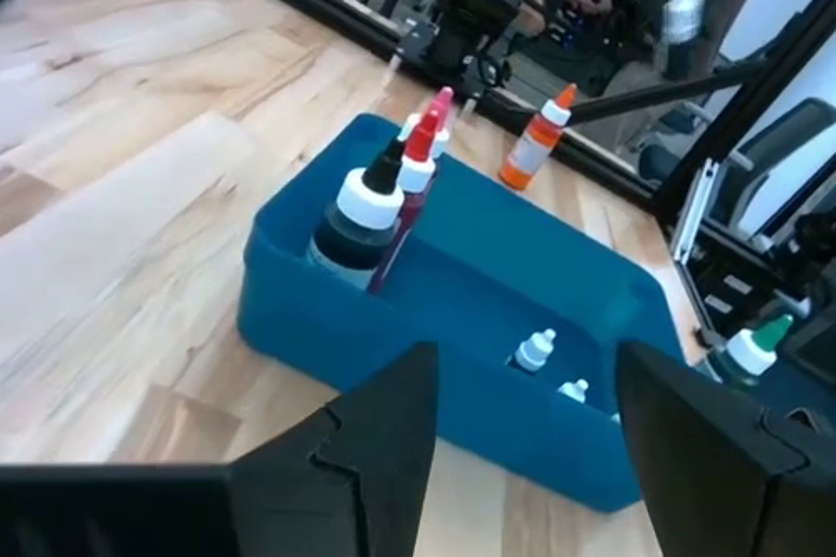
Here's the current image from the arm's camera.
lateral and vertical TCP move to the white cap located at (371, 208) (cm; use signs: + is left and down) ... (5.9, 0.0)
the white cap located at (371, 208) depth (cm) ... 23.8
jaw tips to the blue bin located at (502, 275) forward along the tool axis (cm) ... 30.9
